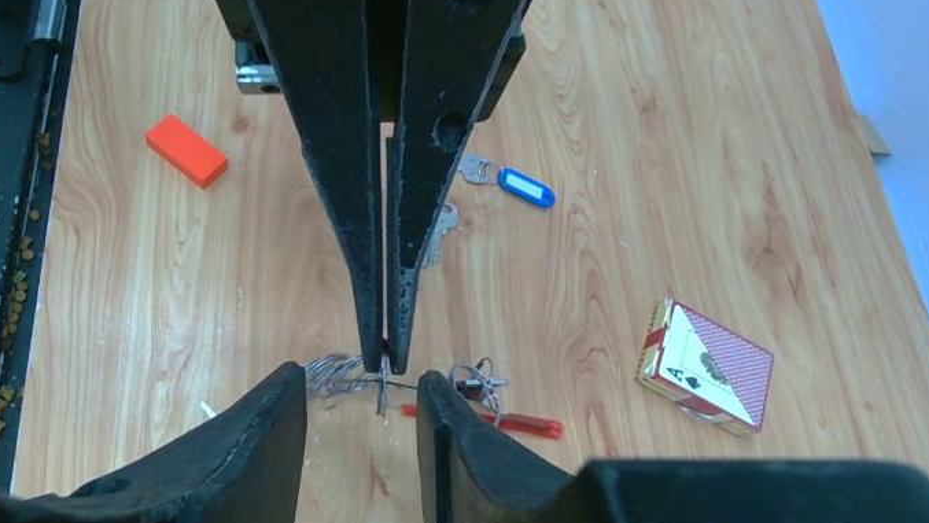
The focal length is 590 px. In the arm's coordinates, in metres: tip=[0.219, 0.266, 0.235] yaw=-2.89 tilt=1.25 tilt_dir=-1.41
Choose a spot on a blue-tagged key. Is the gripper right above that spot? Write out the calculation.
Blue-tagged key: at (516, 181)
Spot straight below the gripper: (278, 468)
Offset right in the picture ≈ 0.165 m
Offset up in the picture ≈ 0.215 m
Picture right, in the arm's axes = (cos(yaw), sin(yaw)) = (cos(-2.89), sin(-2.89)) = (-0.969, -0.249)
Picture up, in the arm's axes = (-sin(yaw), cos(yaw)) = (0.249, -0.969)
Move = offset right × picture right + offset up × picture up = 0.165 × (-0.969, -0.249) + 0.215 × (0.249, -0.969) = (-0.106, -0.249) m
Goal = tip + move = (0.219, 0.266) + (-0.106, -0.249) = (0.113, 0.017) m
Length of the move = √((-0.106)² + (-0.249)²) = 0.271 m
Lined up (within 0.02 m)? 0.271 ≥ 0.02, so no
